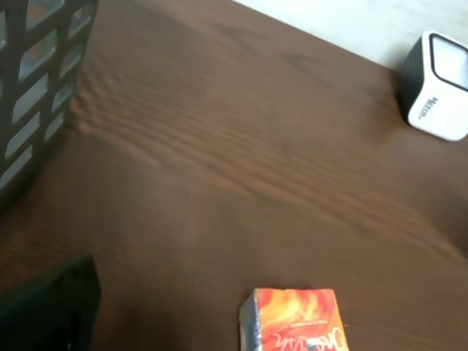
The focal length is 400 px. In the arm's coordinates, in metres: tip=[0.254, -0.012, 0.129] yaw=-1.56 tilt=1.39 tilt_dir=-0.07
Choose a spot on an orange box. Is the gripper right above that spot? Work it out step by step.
Orange box: pixel (289, 318)
Spot straight below the gripper: below the picture
Gap right in the picture ≈ 0.054 m
Gap up in the picture ≈ 0.056 m
Picture right, in the arm's axes = (cos(yaw), sin(yaw)) = (cos(-1.56), sin(-1.56)) = (0.011, -1.000)
Picture up, in the arm's axes = (-sin(yaw), cos(yaw)) = (1.000, 0.011)
Move = gap right * picture right + gap up * picture up = 0.054 * (0.011, -1.000) + 0.056 * (1.000, 0.011) = (0.057, -0.053) m
Target = tip + move = (0.254, -0.012) + (0.057, -0.053) = (0.311, -0.065) m
Length of the move = sqrt(0.057^2 + (-0.053)^2) = 0.078 m
Lined up (within 0.02 m)? 0.078 >= 0.02, so no
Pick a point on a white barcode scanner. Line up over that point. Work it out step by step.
White barcode scanner: pixel (441, 103)
Spot straight below the gripper: below the picture
Gap right in the picture ≈ 0.238 m
Gap up in the picture ≈ 0.350 m
Picture right, in the arm's axes = (cos(yaw), sin(yaw)) = (cos(-1.56), sin(-1.56)) = (0.011, -1.000)
Picture up, in the arm's axes = (-sin(yaw), cos(yaw)) = (1.000, 0.011)
Move = gap right * picture right + gap up * picture up = 0.238 * (0.011, -1.000) + 0.350 * (1.000, 0.011) = (0.353, -0.234) m
Target = tip + move = (0.254, -0.012) + (0.353, -0.234) = (0.607, -0.246) m
Length of the move = sqrt(0.353^2 + (-0.234)^2) = 0.424 m
Already lined up (within 0.02 m)? 0.424 >= 0.02, so no
